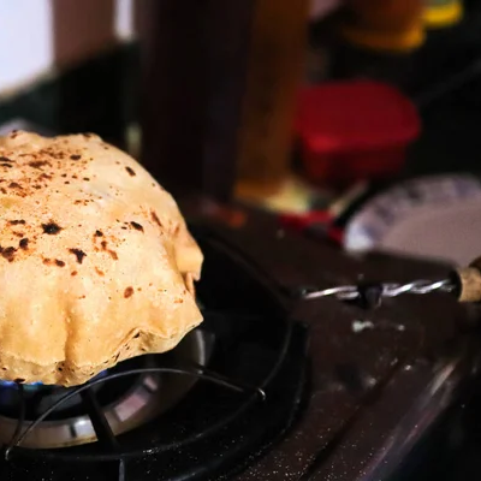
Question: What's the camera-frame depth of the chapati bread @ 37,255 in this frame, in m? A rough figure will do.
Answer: Looks like 0.56 m.

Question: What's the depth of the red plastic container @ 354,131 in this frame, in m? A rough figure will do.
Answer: Looks like 0.98 m.

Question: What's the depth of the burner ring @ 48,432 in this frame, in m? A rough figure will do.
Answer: Looks like 0.61 m.

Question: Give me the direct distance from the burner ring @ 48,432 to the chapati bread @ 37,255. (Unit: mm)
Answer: Roughly 104 mm in a straight line.

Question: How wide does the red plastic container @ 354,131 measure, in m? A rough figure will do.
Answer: roughly 0.10 m

